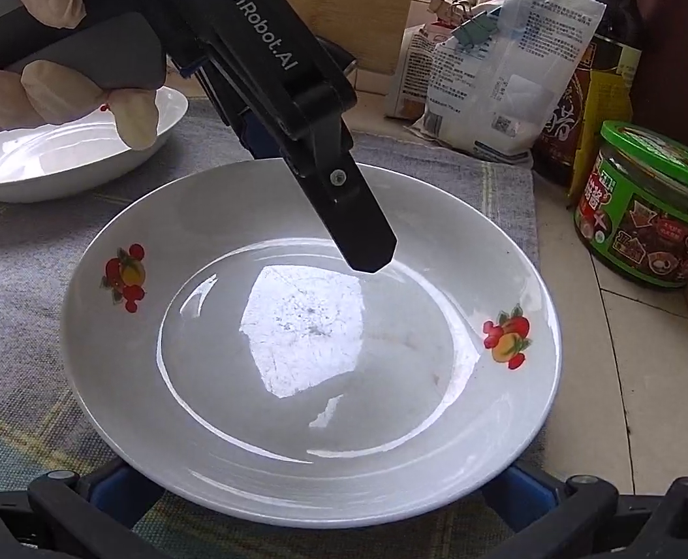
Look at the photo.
Estimate depth: the surface at column 497, row 60.
322 millimetres
Which is further off, the surface at column 93, row 534 or the surface at column 515, row 15?
The surface at column 515, row 15
How far back from the lens is the surface at column 354, row 1?
344 millimetres
Answer this for the image: the surface at column 472, row 456 closer to the camera than the surface at column 243, row 189? Yes or no?
Yes
Taking depth into account, what's the distance between the surface at column 515, row 15 and the surface at column 472, row 456?
316 millimetres
How much is the distance from the surface at column 93, row 534 to the surface at column 497, row 60?
365 millimetres
the depth at the surface at column 686, row 264?
248 millimetres
